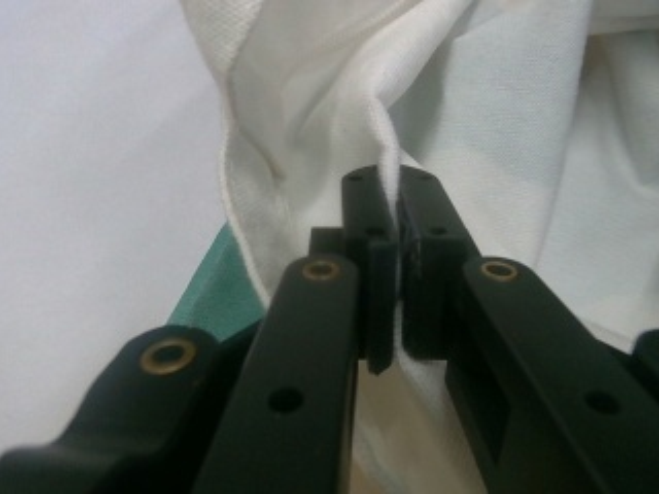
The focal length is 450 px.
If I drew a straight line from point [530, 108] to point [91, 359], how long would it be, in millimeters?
153 millimeters.
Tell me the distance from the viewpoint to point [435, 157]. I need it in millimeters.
128 millimeters.
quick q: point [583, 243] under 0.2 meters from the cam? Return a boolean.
True
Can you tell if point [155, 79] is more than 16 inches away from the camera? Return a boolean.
False
